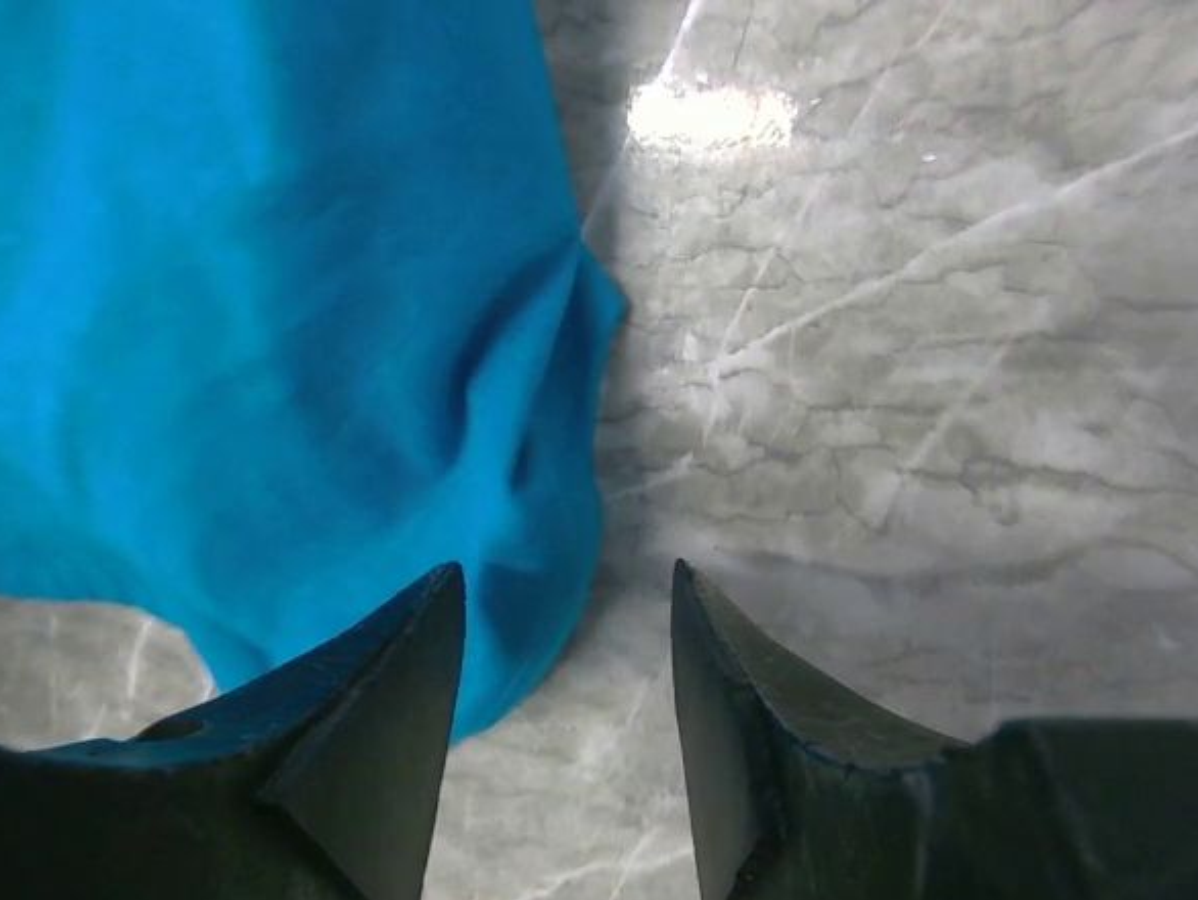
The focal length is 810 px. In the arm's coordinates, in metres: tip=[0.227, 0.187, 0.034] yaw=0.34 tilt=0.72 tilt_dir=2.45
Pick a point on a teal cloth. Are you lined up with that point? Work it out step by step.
Teal cloth: pixel (272, 305)
Where the gripper would land if lowered vertically: (585, 569)
Error right in the picture ≈ -0.037 m
Error up in the picture ≈ 0.051 m
Picture right, in the arm's axes = (cos(yaw), sin(yaw)) = (cos(0.34), sin(0.34)) = (0.943, 0.333)
Picture up, in the arm's axes = (-sin(yaw), cos(yaw)) = (-0.333, 0.943)
Move = error right × picture right + error up × picture up = -0.037 × (0.943, 0.333) + 0.051 × (-0.333, 0.943) = (-0.052, 0.036) m
Target = tip + move = (0.227, 0.187) + (-0.052, 0.036) = (0.175, 0.223) m
Length of the move = √((-0.052)² + 0.036²) = 0.063 m
Lined up (within 0.02 m)? 0.063 ≥ 0.02, so no
